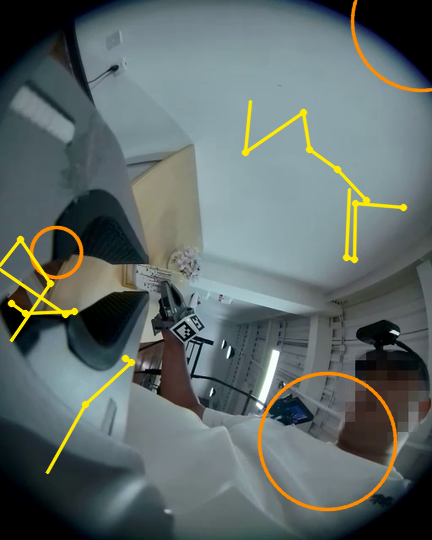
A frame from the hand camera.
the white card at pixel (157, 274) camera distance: 0.39 meters
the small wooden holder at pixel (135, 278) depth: 0.40 meters
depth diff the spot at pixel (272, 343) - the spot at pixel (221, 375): -0.65 meters
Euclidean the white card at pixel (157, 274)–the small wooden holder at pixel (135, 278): 0.09 meters
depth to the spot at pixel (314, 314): 1.61 meters
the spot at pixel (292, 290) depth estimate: 1.49 meters
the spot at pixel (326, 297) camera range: 1.44 meters
